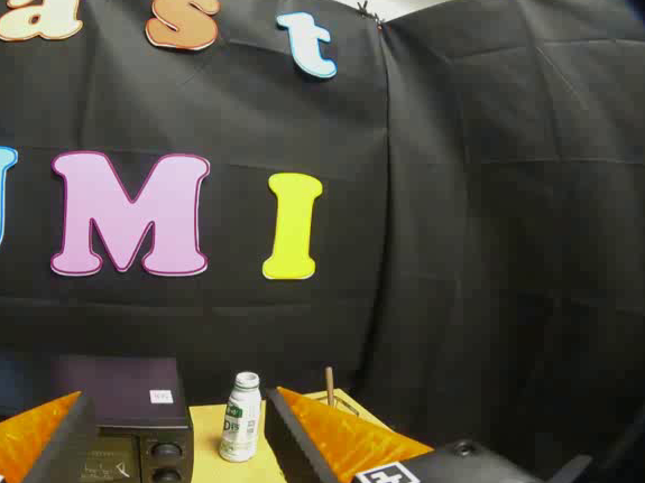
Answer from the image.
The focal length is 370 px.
Q1. What's the straight distance from the small white bottle at (x=242, y=417) over to the toaster oven at (x=113, y=457), in millimetres?
A1. 223

Q2. Could you estimate how far the small white bottle at (x=242, y=417) is from the camera, in millimetres?
A2. 501

Q3. I'm checking: the thin brown stick at (x=330, y=386) further than 340 mm from the camera? Yes or no?
A3. yes

Q4. Can you tell how much farther the camera is from point (x=307, y=111) than from point (x=171, y=451), in millimetres?
A4. 676

Q5. Pick the nearer of the toaster oven at (x=113, y=457) and point (x=402, y=40).
A5. toaster oven at (x=113, y=457)

Q6. How much extra distance from the camera does point (x=195, y=126) have compared with point (x=388, y=437), in millimetres?
A6. 710

Q7. Can you tell how far point (x=194, y=123) is from the camera, in millimetres?
A7. 813

